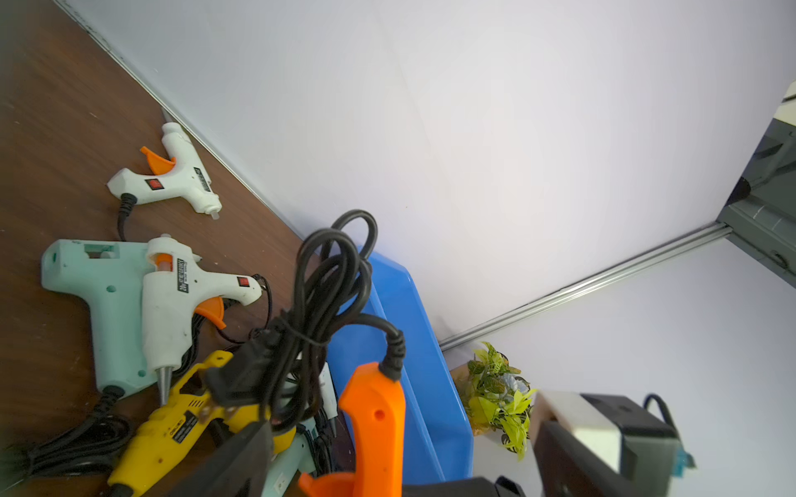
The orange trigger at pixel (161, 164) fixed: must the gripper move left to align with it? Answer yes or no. Yes
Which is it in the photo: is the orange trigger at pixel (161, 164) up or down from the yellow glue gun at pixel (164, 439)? Up
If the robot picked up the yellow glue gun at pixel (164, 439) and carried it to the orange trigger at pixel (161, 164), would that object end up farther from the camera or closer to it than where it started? Farther
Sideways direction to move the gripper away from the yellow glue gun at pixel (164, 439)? Right
